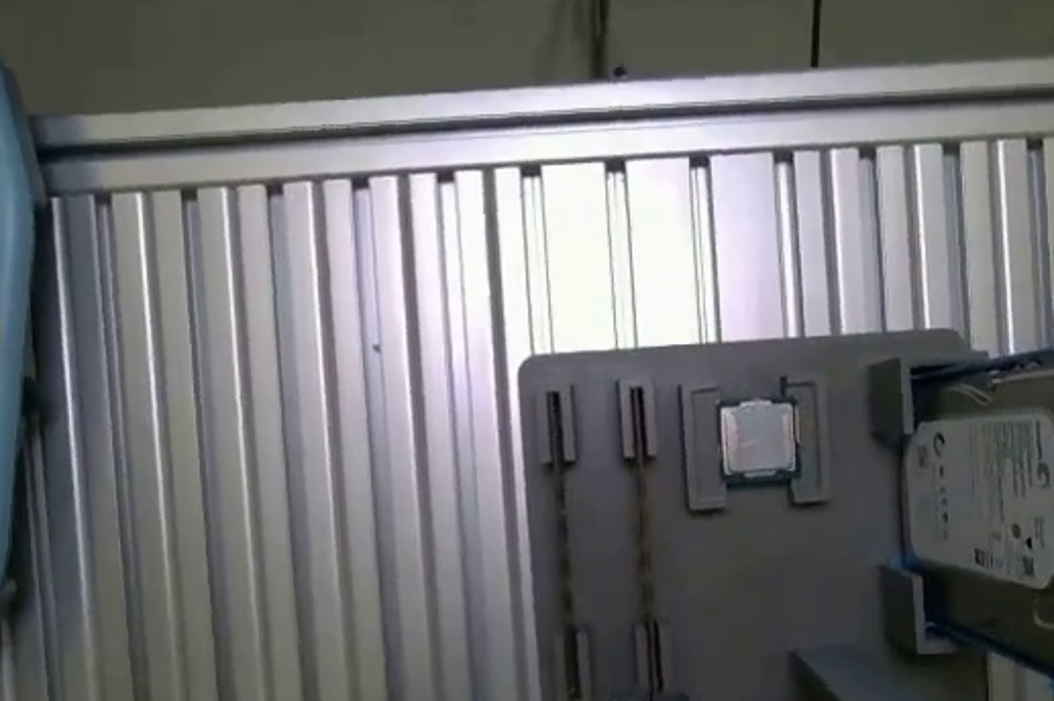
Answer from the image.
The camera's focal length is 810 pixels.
(1) With a barrier placed midway between the square silver processor chip located at (757,428) and the hard drive located at (1046,524), which side of it in the image, left or right, would the arm reach to grab the square silver processor chip located at (757,428)?
Solution: Left
(2) If a wiper moved rightward across the whole photo, which would it pass later, the hard drive located at (1046,524) or the square silver processor chip located at (757,428)?
Solution: The hard drive
